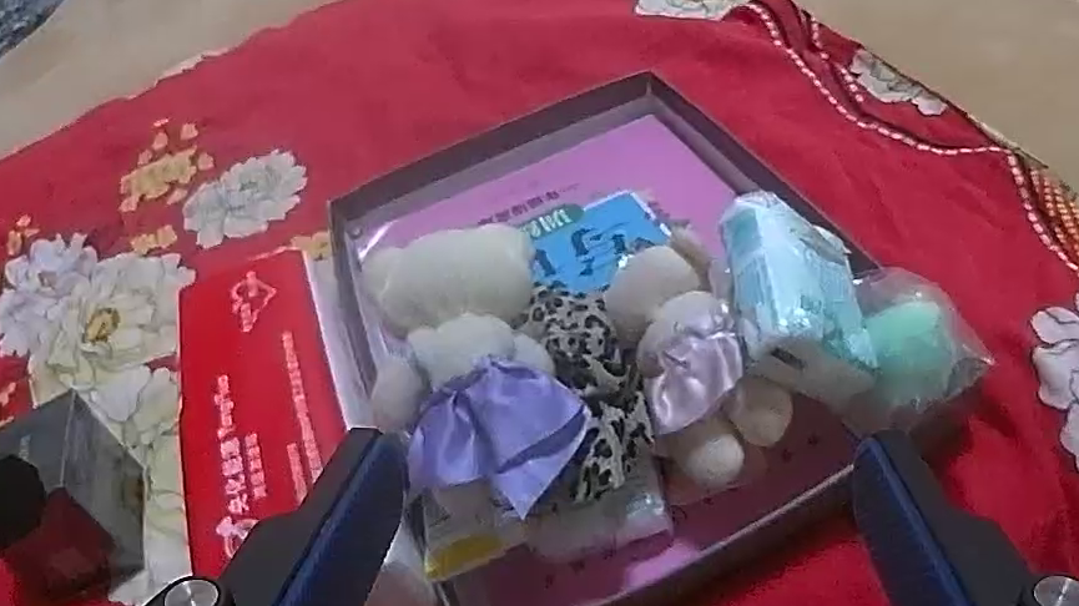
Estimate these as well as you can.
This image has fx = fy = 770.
Suppose the image is mirrored top-to-bottom; is the pale blue tissue pack then positioned lower in it than the teddy bear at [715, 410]? yes
Which way should a virtual pan shift the view, left or right, so that the teddy bear drifts toward the edge? left
